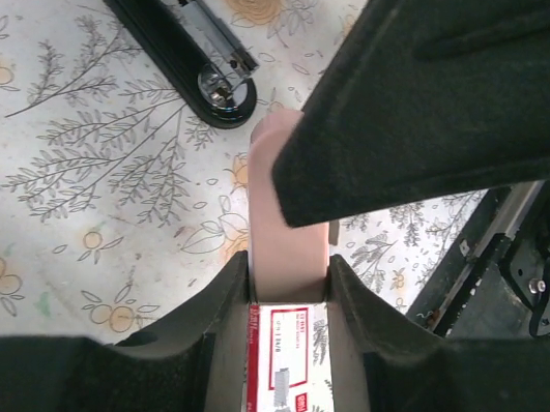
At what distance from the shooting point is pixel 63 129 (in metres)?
0.205

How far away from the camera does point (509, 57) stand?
6.1 centimetres

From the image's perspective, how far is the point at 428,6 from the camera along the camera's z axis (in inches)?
2.42

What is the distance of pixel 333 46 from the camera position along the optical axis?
0.283m

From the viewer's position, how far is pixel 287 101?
26.2 centimetres

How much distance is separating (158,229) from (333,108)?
170 millimetres

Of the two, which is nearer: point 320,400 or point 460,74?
point 460,74

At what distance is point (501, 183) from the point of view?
6.4 centimetres

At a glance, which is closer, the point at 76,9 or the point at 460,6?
the point at 460,6

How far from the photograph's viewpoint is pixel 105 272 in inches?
8.06

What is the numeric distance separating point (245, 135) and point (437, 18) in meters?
0.190

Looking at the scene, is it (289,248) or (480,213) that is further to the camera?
(480,213)

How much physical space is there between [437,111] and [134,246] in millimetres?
181

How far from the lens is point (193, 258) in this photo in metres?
0.224

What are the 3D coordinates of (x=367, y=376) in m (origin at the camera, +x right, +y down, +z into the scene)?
(0.012, 0.023, 0.052)

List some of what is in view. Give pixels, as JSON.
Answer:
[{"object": "pink staple holder", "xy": [287, 229]}]

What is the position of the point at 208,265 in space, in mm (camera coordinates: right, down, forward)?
(-37, 33, 227)

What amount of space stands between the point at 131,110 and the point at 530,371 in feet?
0.728
